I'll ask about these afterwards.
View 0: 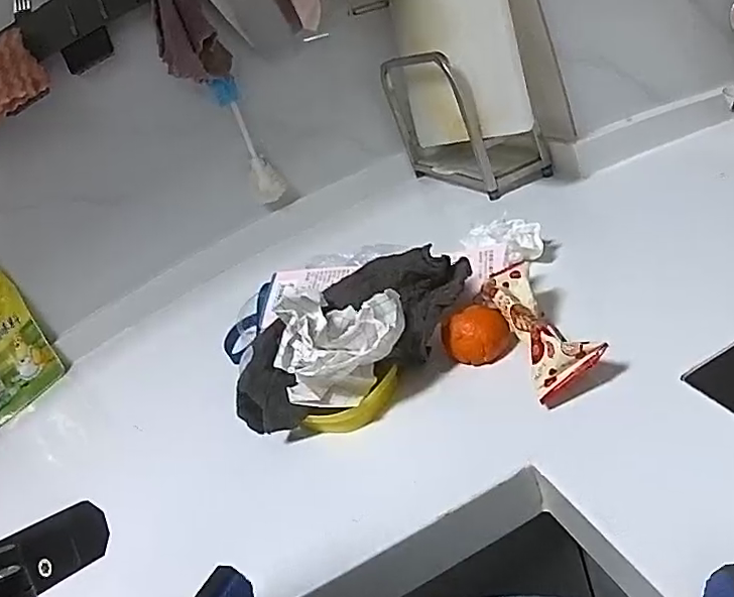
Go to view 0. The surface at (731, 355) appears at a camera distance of 299 mm.
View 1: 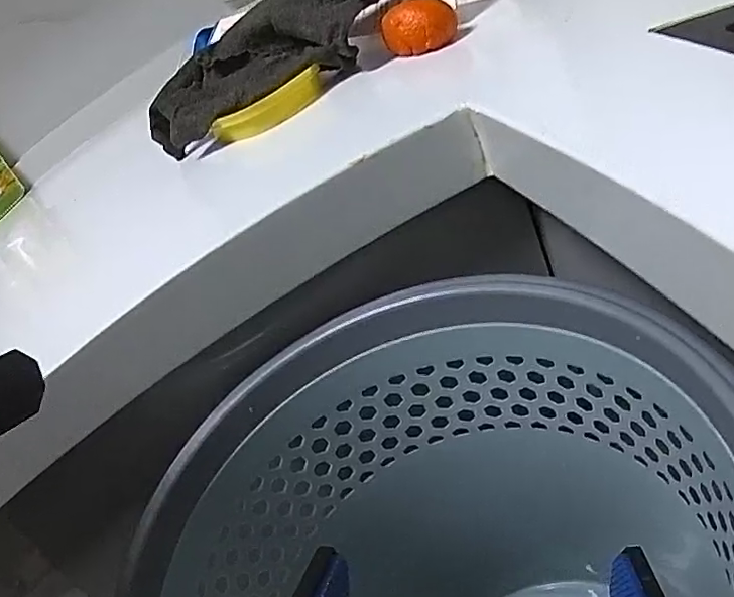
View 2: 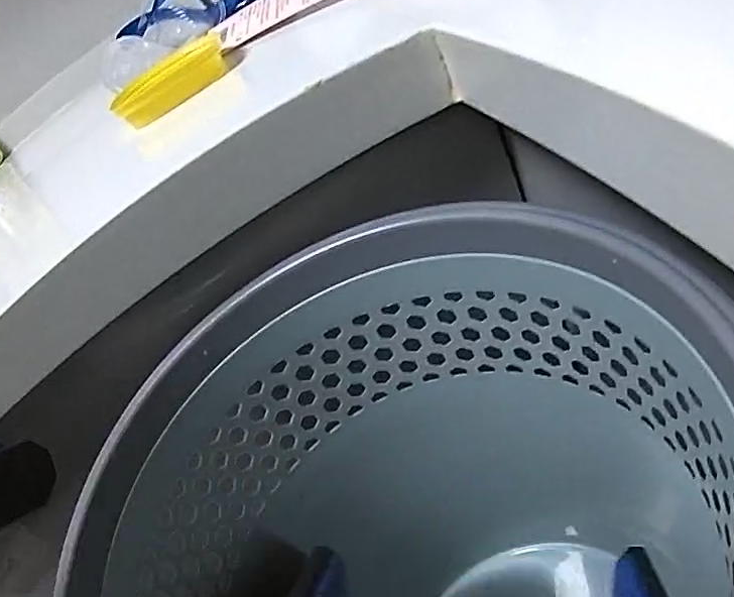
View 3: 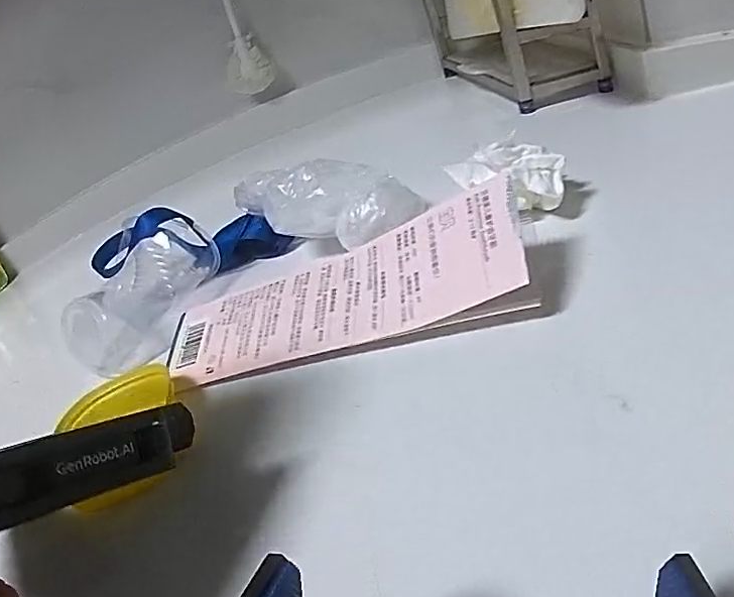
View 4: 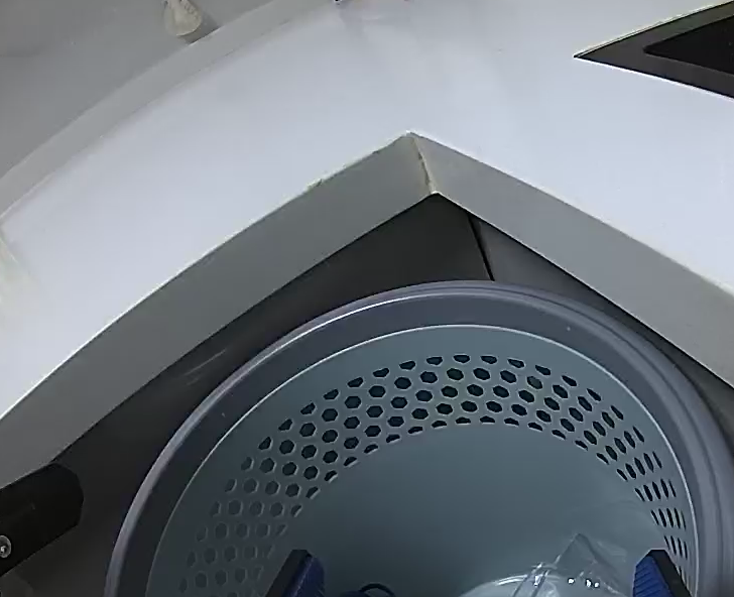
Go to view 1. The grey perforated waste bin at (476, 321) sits 263 mm from the camera.
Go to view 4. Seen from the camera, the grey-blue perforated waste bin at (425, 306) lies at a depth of 289 mm.
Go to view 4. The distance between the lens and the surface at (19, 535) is 130 mm.
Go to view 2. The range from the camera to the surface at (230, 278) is 270 mm.
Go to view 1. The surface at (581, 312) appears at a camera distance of 226 mm.
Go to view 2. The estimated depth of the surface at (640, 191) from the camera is 153 mm.
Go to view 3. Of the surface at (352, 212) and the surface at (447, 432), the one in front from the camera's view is the surface at (447, 432).
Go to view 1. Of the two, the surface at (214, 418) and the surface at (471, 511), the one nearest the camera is the surface at (214, 418).
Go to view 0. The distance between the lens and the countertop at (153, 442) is 475 mm.
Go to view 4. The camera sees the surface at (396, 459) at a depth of 351 mm.
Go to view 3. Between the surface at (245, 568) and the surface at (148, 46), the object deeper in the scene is the surface at (148, 46).
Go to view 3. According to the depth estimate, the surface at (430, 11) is 603 mm from the camera.
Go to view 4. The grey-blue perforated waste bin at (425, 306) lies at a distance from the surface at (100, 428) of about 172 mm.
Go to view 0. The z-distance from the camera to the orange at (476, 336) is 377 mm.
